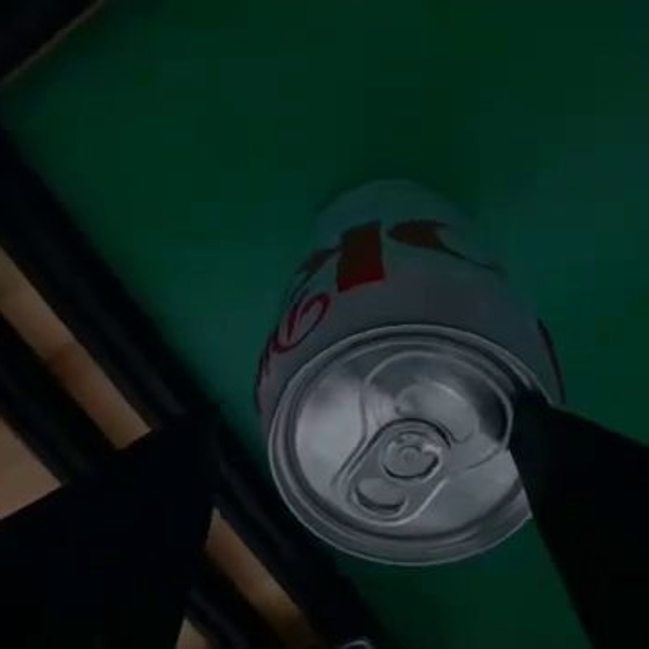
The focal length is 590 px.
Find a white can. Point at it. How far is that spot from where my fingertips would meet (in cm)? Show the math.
Where the fingertips would meet: pixel (365, 433), depth ≈ 11.0 cm
White can: pixel (408, 345), depth ≈ 10.2 cm
Forward = object depth - fingertip depth = 10.2 - 11.0 = -0.8 cm
Right of the fingertips ≈ 0.7 cm
Down from the fingertips ≈ -1.7 cm
Straight-line distance = √(forward² + right² + down²) = √((-0.8)² + 0.7² + (-1.7)²) = 2.0 cm
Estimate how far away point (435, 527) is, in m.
0.12
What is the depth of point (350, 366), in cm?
10.4
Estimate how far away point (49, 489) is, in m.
0.27
